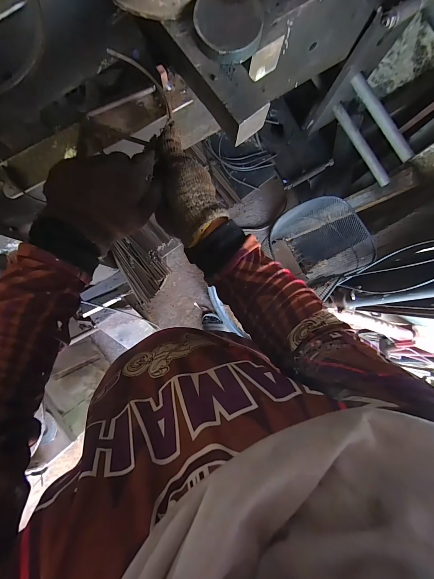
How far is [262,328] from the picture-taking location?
0.333m

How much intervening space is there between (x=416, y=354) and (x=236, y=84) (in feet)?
3.676

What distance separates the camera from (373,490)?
123mm

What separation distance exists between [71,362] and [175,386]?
3.213 ft

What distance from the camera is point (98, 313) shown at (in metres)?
1.055

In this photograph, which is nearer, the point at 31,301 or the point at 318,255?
the point at 31,301

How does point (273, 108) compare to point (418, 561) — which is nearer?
point (418, 561)

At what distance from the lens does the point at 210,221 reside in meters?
0.326

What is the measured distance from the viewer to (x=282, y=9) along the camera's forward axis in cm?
37.8

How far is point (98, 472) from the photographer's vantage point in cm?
19.5

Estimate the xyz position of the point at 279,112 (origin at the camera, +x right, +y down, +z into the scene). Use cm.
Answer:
(22.1, -62.4, 93.7)

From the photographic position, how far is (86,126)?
1.163ft

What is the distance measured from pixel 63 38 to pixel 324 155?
92.4 cm

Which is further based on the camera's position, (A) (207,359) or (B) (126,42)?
(B) (126,42)

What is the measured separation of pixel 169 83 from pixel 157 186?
15.5 cm

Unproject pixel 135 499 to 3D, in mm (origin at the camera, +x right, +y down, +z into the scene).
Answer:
(-54, 137, 175)

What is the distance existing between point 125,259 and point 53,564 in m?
0.824

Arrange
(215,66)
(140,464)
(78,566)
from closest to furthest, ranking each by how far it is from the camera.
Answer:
(78,566) → (140,464) → (215,66)

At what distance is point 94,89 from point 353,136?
2.116 ft

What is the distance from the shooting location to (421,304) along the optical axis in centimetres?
68.8

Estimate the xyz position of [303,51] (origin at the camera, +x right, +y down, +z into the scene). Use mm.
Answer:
(153, -421, 472)

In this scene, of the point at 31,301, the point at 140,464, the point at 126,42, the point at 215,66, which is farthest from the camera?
the point at 126,42

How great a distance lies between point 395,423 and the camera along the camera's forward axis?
13.7cm
